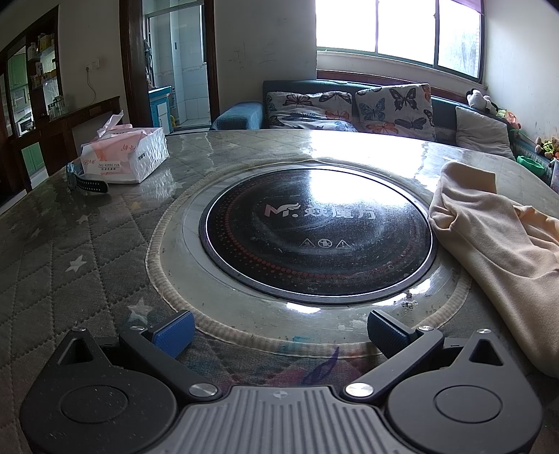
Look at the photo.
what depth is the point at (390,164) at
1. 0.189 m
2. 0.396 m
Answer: 2
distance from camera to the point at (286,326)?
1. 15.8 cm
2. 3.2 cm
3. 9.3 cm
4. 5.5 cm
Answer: 1
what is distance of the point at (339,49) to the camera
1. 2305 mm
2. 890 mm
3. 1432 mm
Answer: 1
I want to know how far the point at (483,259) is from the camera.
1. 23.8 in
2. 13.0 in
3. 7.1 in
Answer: 3
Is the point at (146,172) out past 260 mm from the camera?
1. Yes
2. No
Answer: 1
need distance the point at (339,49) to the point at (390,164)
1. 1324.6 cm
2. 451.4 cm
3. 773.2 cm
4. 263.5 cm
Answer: 4
